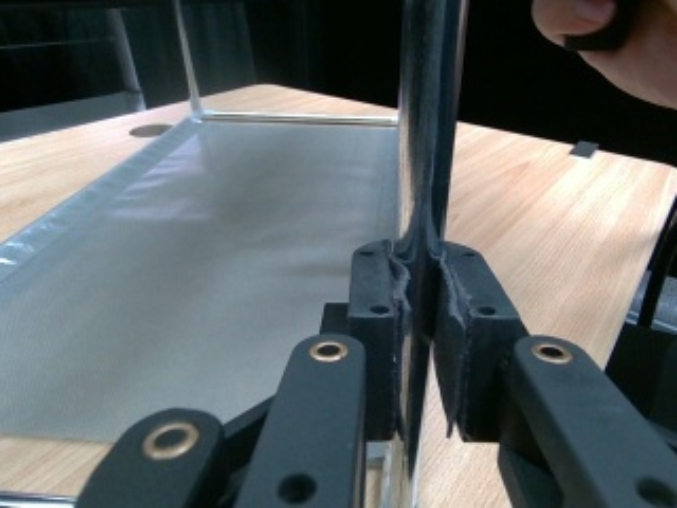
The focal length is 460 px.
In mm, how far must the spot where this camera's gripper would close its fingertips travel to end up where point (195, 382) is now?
145

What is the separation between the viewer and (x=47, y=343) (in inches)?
9.63

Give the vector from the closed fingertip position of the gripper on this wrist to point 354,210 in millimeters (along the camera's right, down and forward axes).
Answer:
(-4, -42, 253)

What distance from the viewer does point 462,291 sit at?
0.273 ft

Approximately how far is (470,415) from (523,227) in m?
0.286

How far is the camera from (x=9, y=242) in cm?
32.9

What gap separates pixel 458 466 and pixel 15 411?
0.190 m

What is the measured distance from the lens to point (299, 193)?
0.392 meters

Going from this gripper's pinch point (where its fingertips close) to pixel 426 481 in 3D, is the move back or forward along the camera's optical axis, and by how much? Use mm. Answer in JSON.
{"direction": "forward", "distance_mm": 59}

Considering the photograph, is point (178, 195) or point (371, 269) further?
point (178, 195)

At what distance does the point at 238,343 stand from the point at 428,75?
0.627 ft

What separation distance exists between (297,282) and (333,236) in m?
0.060

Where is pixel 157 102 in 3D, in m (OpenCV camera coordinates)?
(-0.741, -0.623, 1.936)

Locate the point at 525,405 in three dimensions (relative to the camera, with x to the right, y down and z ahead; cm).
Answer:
(2.6, 2.1, 6.2)

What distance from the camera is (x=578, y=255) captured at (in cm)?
30.2

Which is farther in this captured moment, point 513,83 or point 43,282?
point 513,83

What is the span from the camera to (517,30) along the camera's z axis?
1017 mm

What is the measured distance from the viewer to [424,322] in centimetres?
9.7

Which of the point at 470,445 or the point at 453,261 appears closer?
the point at 453,261

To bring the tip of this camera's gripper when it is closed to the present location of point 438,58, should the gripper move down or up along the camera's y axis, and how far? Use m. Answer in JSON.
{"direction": "up", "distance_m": 0.041}

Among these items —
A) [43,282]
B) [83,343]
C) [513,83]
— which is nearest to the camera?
[83,343]

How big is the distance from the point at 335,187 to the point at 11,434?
0.278 m

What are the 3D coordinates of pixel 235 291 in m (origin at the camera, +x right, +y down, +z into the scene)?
(-0.061, 0.022, 0.279)

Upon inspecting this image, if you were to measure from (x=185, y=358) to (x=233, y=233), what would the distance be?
0.404ft

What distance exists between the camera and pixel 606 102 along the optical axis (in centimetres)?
96.8

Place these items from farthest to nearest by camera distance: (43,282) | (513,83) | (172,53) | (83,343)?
(172,53) → (513,83) → (43,282) → (83,343)

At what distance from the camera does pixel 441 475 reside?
6.84 inches
